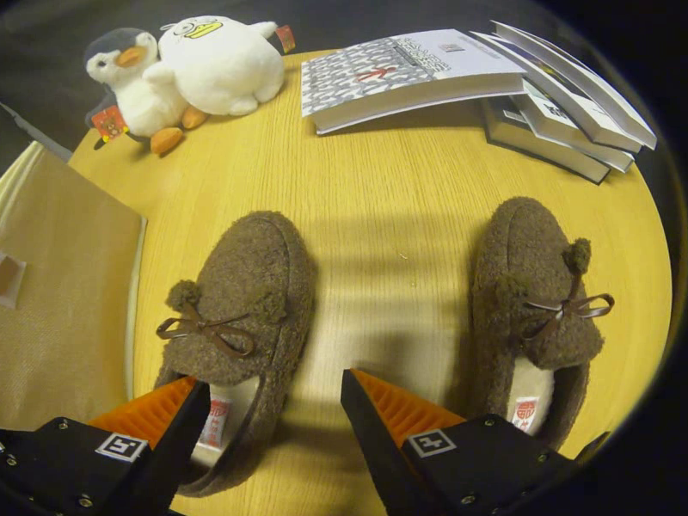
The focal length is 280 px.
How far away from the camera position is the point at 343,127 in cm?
28.8

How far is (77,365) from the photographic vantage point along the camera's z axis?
14.4 centimetres

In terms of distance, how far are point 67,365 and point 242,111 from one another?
1.286 feet

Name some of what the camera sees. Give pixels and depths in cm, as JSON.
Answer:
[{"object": "storage box", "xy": [52, 315], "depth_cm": 13.0}, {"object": "round wooden table", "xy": [388, 203], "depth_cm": 24.7}]

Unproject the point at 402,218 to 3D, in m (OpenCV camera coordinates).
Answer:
(0.052, -0.039, 0.240)

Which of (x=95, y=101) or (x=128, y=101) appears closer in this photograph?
(x=128, y=101)

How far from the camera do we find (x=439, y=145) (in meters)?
0.265

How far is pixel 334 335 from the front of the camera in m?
0.211

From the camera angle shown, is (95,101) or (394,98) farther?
(95,101)

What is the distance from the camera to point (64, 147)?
56.3 cm

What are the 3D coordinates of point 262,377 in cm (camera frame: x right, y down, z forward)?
(-4.3, 8.0, 14.4)

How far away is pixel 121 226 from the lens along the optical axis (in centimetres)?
23.3

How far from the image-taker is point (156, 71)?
21.1 cm

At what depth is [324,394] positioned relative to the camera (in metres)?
0.194

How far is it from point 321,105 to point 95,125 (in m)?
0.296

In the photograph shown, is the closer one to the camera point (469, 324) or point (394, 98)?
point (469, 324)

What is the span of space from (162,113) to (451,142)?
14.11 inches

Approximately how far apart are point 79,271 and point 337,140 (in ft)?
0.983
